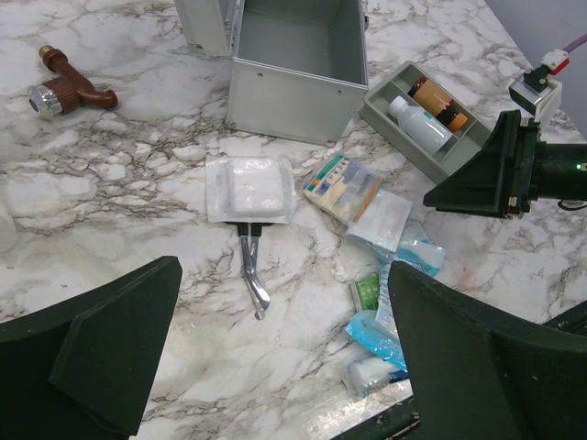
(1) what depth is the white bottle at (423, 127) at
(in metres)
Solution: Roughly 0.526 metres
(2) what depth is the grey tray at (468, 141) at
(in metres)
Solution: Roughly 0.593 metres
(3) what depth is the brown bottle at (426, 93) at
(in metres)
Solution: Roughly 0.556 metres
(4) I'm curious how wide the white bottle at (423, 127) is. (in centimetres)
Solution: Roughly 4.2 centimetres
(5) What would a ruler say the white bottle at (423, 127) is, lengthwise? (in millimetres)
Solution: Roughly 100 millimetres
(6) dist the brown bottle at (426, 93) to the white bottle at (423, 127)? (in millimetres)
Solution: Roughly 71 millimetres
